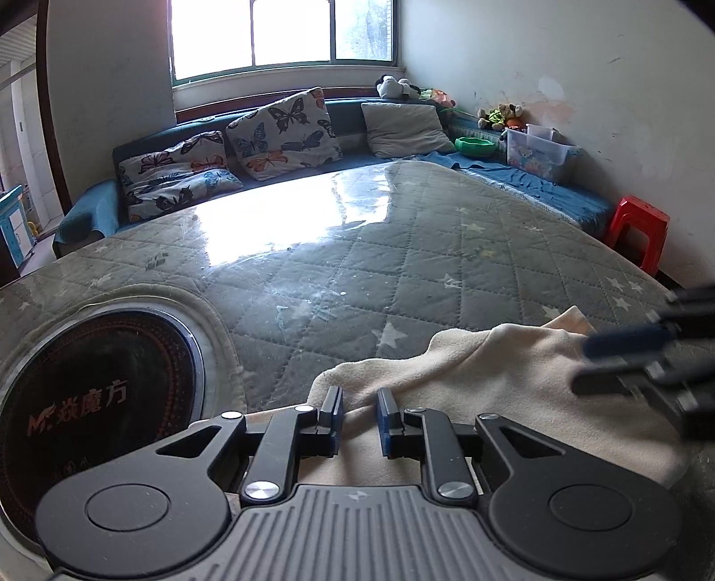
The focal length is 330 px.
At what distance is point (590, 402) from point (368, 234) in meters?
0.26

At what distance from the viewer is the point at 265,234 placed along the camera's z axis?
0.35 metres

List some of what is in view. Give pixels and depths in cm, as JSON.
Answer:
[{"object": "quilted table cover", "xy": [402, 268], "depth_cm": 28.8}, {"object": "cream garment", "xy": [491, 384], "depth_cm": 16.7}, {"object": "round cooktop inset", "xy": [98, 393], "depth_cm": 18.2}]

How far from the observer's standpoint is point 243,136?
1498mm

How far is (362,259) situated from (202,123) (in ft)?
5.57

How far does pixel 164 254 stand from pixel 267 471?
340mm

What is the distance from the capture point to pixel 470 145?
1729 millimetres

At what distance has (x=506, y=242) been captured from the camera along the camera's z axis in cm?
33.4

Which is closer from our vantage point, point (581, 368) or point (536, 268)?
point (581, 368)

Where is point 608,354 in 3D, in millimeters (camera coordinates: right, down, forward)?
(140, 22, 147)

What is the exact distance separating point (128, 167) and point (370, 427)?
1783 mm

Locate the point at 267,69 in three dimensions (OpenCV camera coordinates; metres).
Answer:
(-0.708, -1.898, 1.962)

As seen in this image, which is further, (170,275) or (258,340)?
(170,275)

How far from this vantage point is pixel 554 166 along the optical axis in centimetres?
145.5

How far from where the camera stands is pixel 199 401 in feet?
0.60

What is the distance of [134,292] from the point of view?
0.893ft

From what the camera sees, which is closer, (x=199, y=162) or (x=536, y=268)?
(x=536, y=268)

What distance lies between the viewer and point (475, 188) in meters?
0.47
